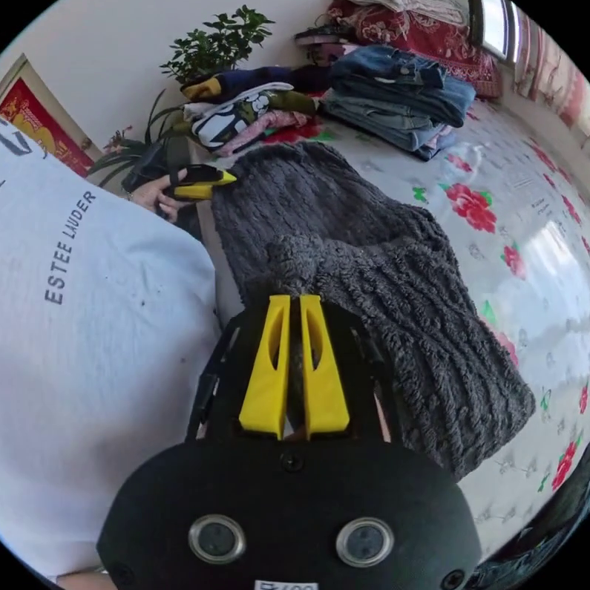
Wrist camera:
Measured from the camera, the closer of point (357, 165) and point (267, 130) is point (357, 165).
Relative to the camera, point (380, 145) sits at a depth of 18.3 inches.
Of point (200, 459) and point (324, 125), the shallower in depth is point (200, 459).
